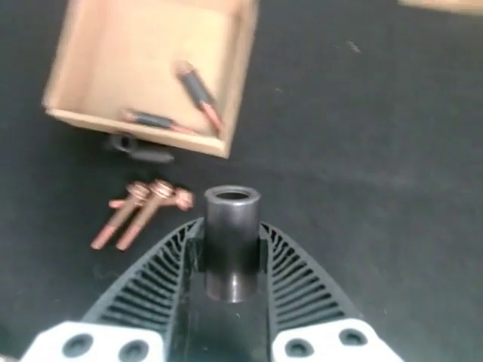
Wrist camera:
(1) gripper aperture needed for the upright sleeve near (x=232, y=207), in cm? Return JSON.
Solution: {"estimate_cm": 2.0}
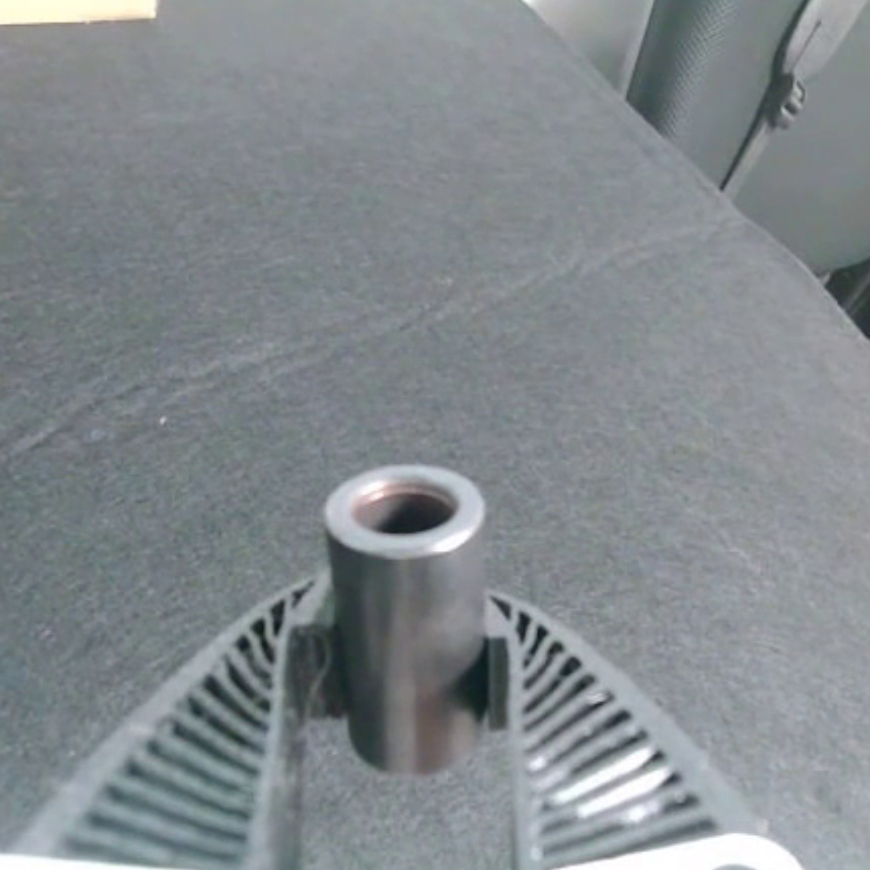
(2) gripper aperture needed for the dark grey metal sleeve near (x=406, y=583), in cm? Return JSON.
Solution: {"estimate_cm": 2.0}
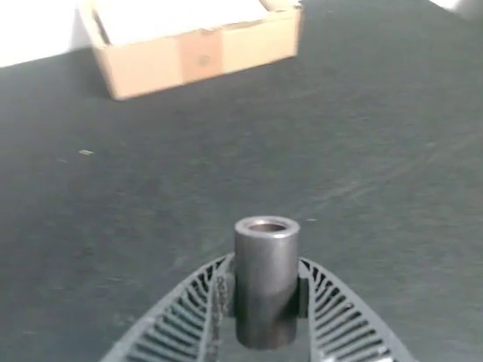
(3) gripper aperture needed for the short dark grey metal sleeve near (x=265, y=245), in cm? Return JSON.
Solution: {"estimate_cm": 1.9}
